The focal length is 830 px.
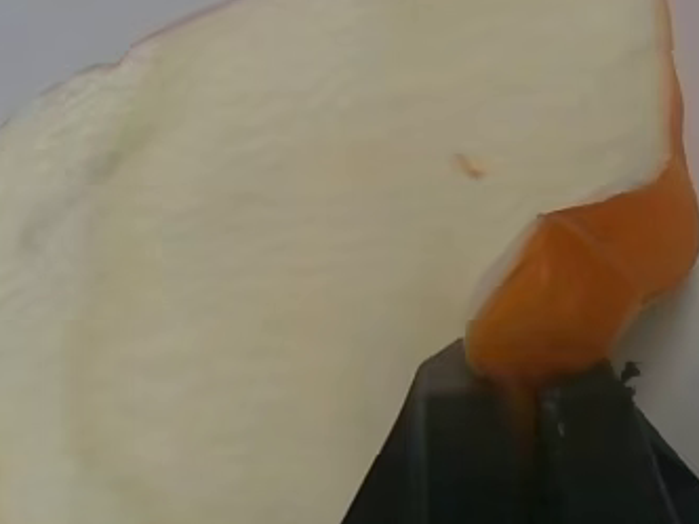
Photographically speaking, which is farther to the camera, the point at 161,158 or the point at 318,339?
the point at 161,158

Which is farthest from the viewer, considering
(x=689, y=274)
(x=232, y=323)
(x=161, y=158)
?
(x=161, y=158)

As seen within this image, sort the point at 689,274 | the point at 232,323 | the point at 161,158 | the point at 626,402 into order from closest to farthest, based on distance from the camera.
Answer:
1. the point at 626,402
2. the point at 689,274
3. the point at 232,323
4. the point at 161,158

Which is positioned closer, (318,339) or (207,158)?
(318,339)

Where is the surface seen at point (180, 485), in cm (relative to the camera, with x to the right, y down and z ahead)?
(-2.3, 3.1, 11.7)

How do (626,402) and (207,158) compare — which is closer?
(626,402)

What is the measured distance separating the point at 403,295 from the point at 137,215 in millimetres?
56

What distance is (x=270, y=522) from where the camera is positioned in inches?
4.24

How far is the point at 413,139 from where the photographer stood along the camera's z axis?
12.6 centimetres

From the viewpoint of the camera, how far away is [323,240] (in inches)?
4.95

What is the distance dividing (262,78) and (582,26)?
5.6cm

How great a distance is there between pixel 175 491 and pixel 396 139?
0.06m

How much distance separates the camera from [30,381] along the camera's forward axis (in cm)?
14.1

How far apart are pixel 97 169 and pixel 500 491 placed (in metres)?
0.11

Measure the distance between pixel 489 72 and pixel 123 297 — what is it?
0.07 m

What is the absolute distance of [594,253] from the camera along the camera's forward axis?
8.1 centimetres

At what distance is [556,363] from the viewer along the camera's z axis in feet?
0.27

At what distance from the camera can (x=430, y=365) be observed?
0.09 metres

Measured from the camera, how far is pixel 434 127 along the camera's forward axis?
4.91 inches

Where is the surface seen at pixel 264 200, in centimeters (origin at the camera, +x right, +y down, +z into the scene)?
(-1.3, -1.0, 13.5)

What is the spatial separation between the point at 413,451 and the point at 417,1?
8.8 cm

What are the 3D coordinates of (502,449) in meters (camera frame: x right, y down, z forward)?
(0.014, 0.017, 0.074)

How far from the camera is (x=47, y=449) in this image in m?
0.13
